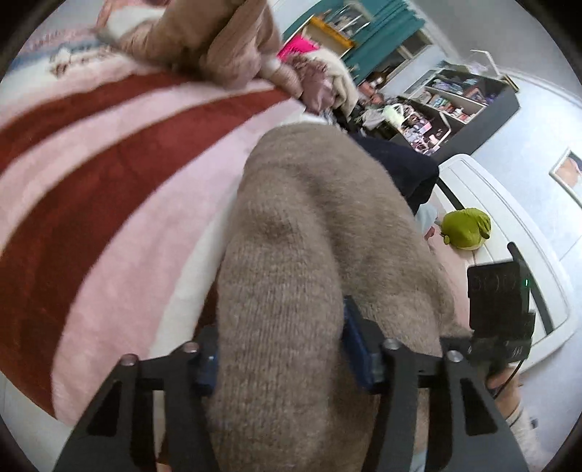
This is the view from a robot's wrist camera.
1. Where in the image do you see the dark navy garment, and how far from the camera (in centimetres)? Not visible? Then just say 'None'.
(404, 167), 29 cm
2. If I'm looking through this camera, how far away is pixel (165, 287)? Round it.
About 12 cm
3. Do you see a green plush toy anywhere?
Yes
